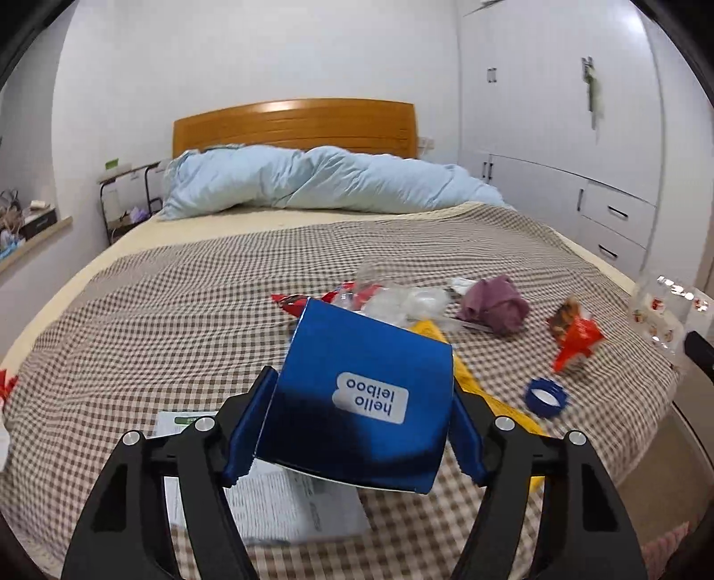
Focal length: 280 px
Prompt: How much distance separates the camera from the surface at (379, 426)? Tell me briefly.
Response: In this image, the depth of the surface at (379, 426) is roughly 0.09 m.

Prompt: How far away from the viewer does the surface at (234, 116) sit? Tell me briefly.
Response: The range from the camera to the surface at (234, 116) is 1.42 m.

Prompt: What's the range from the camera to the surface at (539, 188)? Tell me briefly.
Response: The estimated depth of the surface at (539, 188) from the camera is 1.25 m.

Prompt: Estimate the true distance between the surface at (379, 426) and the surface at (535, 438). Tell me briefly.
Response: The 3D distance between the surface at (379, 426) and the surface at (535, 438) comes to 0.05 m.

Prompt: Give me the range from the camera to the surface at (535, 438). Tell me briefly.
Response: From the lens, the surface at (535, 438) is about 0.07 m away.

Prompt: Can you tell how far the surface at (526, 251) is from the camera? Tell me briefly.
Response: The camera is separated from the surface at (526, 251) by 0.63 m.

Prompt: depth from camera for the surface at (357, 129)
Tell me briefly.
Response: The depth of the surface at (357, 129) is 1.66 m.

Prompt: Tell me how far into the scene the surface at (506, 139) sits, measured from the camera. Tell me briefly.
Response: The distance from the camera to the surface at (506, 139) is 1.39 m.

